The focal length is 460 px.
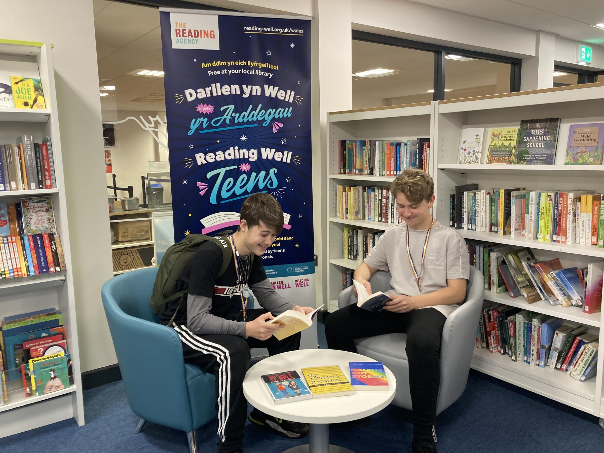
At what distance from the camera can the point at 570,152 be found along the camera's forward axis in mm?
2352

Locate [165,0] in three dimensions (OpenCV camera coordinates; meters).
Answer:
(-0.92, -1.54, 3.11)

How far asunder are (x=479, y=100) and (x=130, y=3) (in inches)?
90.2

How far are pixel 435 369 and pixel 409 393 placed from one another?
0.67 ft

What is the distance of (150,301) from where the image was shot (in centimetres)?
223

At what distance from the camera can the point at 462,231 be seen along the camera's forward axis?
2.79m

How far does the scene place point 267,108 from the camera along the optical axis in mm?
3047

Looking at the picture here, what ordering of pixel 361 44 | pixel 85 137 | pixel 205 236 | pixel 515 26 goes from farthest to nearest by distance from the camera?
pixel 515 26
pixel 361 44
pixel 85 137
pixel 205 236

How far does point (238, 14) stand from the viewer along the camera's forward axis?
2885 millimetres

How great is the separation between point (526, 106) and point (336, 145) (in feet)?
4.65

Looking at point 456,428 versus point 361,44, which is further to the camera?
point 361,44

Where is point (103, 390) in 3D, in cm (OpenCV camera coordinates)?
(-122, 101, 281)

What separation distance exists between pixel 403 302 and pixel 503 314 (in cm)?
86

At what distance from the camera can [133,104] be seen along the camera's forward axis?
118 inches

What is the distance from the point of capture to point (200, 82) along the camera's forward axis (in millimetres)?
2854

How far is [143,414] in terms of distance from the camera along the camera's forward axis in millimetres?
2096

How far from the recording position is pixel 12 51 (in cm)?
229

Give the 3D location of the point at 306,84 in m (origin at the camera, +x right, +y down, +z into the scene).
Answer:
(0.03, -0.98, 3.16)

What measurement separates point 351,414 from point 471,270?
1.28 metres

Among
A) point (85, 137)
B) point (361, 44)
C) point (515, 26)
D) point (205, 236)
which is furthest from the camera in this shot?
point (515, 26)

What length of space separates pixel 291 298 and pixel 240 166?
96 cm

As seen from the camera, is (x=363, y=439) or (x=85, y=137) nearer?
(x=363, y=439)
